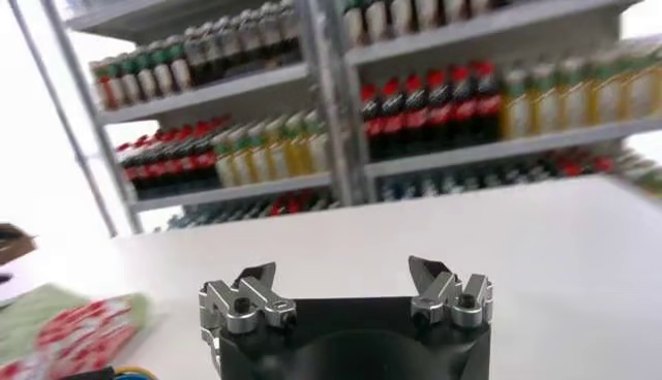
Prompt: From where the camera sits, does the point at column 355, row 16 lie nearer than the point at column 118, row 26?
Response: yes

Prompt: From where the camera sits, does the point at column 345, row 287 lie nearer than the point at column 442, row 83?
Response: yes

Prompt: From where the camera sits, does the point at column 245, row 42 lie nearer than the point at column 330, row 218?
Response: no

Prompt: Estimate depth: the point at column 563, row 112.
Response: 96.9 cm.

